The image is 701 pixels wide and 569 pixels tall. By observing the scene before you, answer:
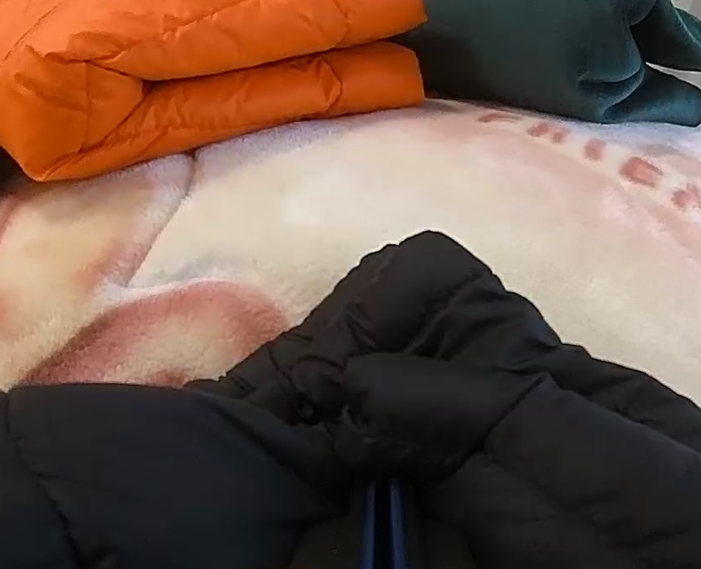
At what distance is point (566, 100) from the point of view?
0.859 ft

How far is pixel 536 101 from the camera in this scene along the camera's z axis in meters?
0.274

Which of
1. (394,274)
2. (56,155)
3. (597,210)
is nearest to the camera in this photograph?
(394,274)

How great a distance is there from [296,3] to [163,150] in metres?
0.087

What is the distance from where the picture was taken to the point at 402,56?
265 mm

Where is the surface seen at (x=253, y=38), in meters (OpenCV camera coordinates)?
(-0.041, -0.105, 0.200)

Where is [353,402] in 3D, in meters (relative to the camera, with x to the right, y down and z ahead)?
(0.001, 0.028, 0.121)

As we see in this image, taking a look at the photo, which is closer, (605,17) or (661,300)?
(661,300)

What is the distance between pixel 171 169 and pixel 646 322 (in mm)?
194

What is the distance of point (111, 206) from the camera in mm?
183

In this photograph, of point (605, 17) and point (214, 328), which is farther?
point (605, 17)

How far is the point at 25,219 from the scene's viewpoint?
6.97 inches

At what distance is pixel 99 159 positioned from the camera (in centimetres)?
18.2

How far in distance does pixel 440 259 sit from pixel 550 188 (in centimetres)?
10.2

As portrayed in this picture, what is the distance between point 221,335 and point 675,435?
12.8 centimetres

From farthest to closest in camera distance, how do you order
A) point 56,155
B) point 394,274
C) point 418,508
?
point 56,155 > point 394,274 > point 418,508

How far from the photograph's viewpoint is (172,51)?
180 millimetres

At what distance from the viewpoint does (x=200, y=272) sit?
163mm

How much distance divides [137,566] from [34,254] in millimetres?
126

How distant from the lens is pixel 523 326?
0.431 ft

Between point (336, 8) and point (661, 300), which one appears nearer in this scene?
point (661, 300)

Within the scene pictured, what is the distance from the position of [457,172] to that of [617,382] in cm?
12.3

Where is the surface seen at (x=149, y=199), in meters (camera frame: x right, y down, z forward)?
(-0.077, -0.034, 0.188)
